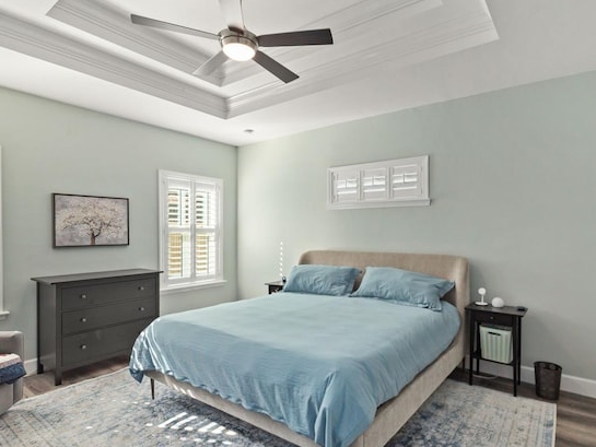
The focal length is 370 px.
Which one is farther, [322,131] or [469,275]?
[322,131]

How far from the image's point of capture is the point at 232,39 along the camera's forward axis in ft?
7.24

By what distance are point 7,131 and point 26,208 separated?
2.40ft

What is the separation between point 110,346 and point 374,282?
8.98 ft

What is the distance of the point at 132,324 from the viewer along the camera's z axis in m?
3.94

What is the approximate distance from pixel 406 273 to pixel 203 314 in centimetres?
197

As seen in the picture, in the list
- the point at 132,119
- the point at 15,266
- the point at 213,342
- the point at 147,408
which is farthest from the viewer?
the point at 132,119

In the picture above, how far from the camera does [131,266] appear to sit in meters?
4.50

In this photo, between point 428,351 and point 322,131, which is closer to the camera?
point 428,351

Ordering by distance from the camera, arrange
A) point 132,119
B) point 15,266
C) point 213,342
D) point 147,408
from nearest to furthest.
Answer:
point 213,342 < point 147,408 < point 15,266 < point 132,119

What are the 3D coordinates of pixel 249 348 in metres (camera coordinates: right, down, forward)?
(-0.30, 0.77, 2.27)

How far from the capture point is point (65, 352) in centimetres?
342

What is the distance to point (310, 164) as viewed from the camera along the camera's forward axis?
4.98 meters

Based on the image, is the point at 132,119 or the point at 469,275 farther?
the point at 132,119

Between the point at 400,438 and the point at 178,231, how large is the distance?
374 centimetres

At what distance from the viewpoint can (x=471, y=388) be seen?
124 inches

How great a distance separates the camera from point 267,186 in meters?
5.45

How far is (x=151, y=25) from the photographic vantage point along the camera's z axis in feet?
7.16

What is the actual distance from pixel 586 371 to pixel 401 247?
193 cm

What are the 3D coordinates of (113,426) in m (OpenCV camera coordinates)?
(-1.30, 1.44, 2.63)

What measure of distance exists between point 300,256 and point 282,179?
1.14 m

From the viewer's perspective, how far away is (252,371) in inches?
85.0

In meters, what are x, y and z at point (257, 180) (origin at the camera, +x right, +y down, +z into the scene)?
(-0.61, -0.65, 5.59)
